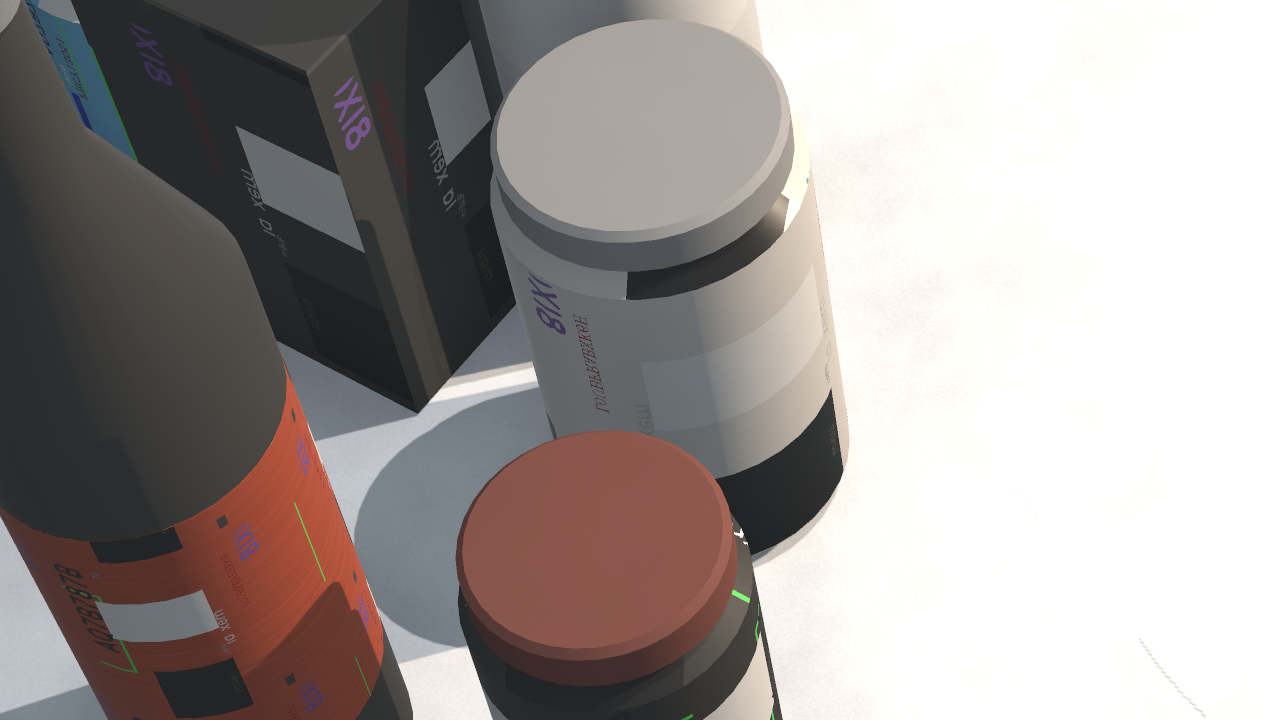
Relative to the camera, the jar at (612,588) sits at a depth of 691 mm.
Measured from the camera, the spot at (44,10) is 904 mm away.
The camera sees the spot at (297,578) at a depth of 722 mm.
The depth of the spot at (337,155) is 797 mm.
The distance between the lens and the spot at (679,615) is 684 mm.
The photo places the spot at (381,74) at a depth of 799 mm.
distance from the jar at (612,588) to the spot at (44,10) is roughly 319 mm
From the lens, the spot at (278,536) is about 708 mm away.
